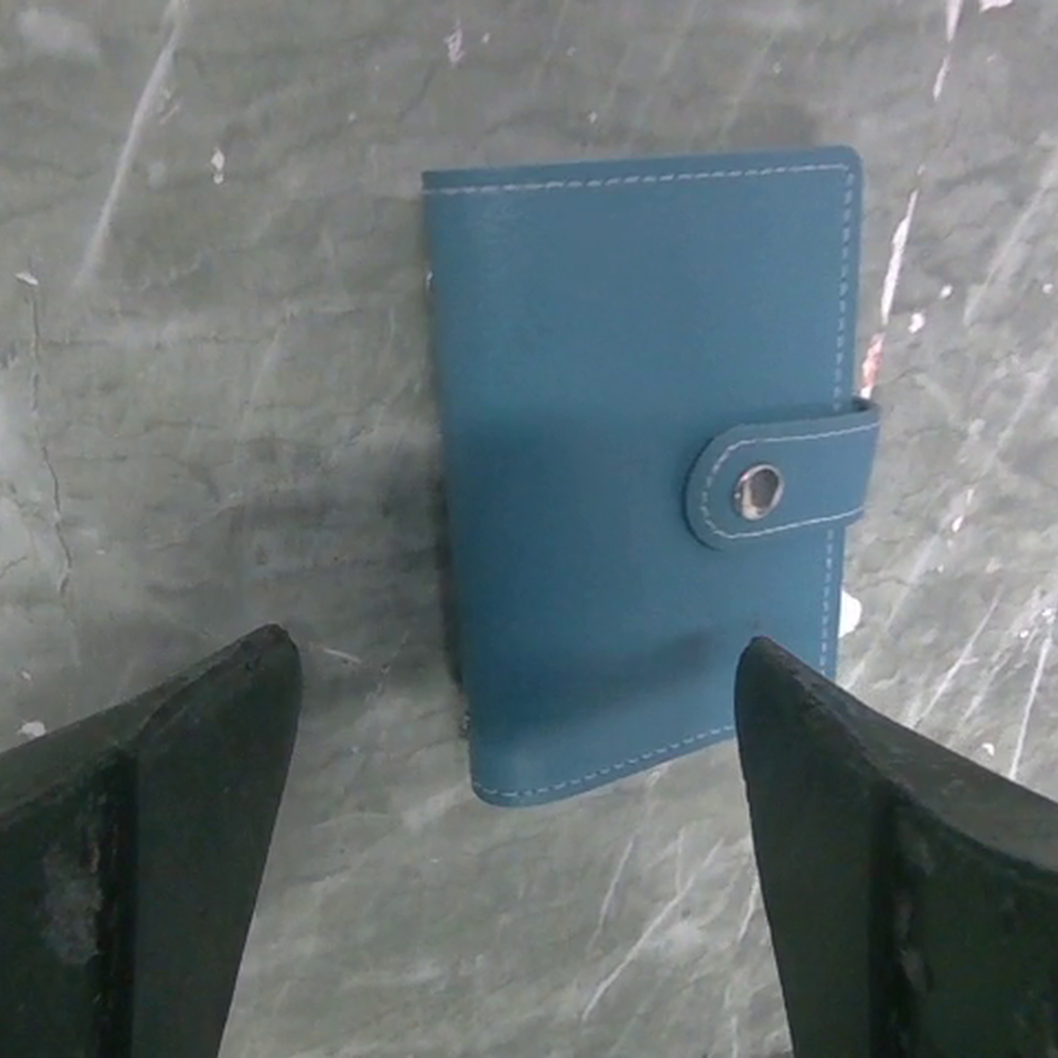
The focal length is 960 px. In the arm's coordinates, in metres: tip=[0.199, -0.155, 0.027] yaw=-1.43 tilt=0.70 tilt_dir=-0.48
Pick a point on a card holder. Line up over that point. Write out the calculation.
Card holder: at (655, 424)
Spot straight below the gripper: (505, 638)
Error right in the image ~ 0.024 m
Error up in the image ~ 0.033 m
Image right, in the arm's axes = (cos(yaw), sin(yaw)) = (cos(-1.43), sin(-1.43)) = (0.140, -0.990)
Image up, in the arm's axes = (-sin(yaw), cos(yaw)) = (0.990, 0.140)
Move = error right * image right + error up * image up = 0.024 * (0.140, -0.990) + 0.033 * (0.990, 0.140) = (0.036, -0.019) m
Goal = tip + move = (0.199, -0.155) + (0.036, -0.019) = (0.235, -0.174) m
Length of the move = sqrt(0.036**2 + (-0.019)**2) = 0.041 m
Lined up already (within 0.02 m)? 0.041 >= 0.02, so no
